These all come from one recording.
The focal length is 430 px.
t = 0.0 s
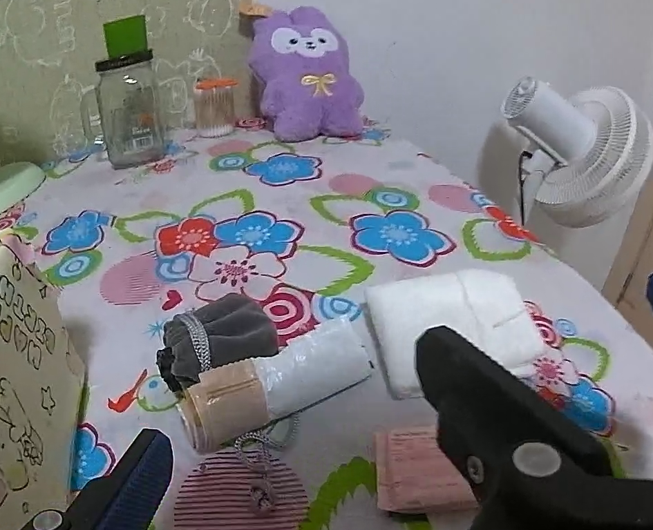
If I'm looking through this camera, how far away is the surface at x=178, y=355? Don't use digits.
eighteen centimetres
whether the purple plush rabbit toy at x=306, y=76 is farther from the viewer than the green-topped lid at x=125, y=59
yes
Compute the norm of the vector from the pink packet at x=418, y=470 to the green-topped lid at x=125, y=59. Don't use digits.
forty-nine centimetres
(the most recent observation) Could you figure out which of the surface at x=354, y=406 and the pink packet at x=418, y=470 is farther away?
the surface at x=354, y=406
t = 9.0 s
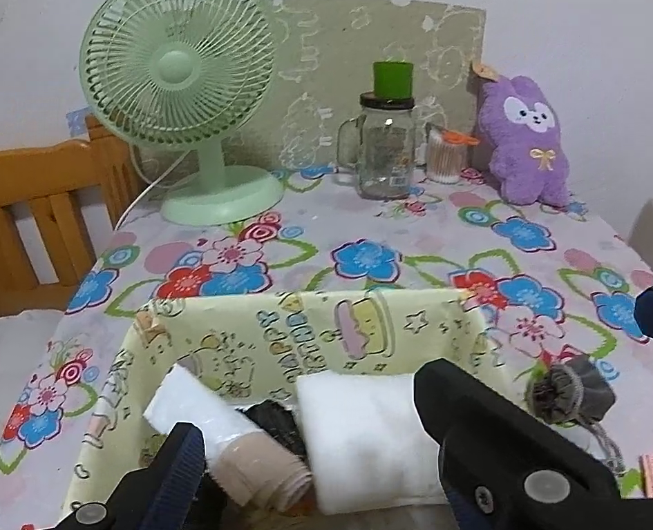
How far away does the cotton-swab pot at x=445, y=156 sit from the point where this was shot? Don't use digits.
sixty-two centimetres
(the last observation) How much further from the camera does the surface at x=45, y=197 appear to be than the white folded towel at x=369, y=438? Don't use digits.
forty-six centimetres
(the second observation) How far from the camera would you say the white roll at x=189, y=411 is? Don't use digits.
twenty centimetres
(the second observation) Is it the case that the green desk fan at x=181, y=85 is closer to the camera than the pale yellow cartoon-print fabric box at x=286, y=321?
no
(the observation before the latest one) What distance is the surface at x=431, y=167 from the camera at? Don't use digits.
forty-six centimetres
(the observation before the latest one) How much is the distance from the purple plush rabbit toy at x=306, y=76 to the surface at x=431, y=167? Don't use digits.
twenty centimetres
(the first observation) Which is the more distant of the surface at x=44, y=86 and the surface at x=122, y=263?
the surface at x=44, y=86
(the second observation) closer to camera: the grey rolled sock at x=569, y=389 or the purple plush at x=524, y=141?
the grey rolled sock
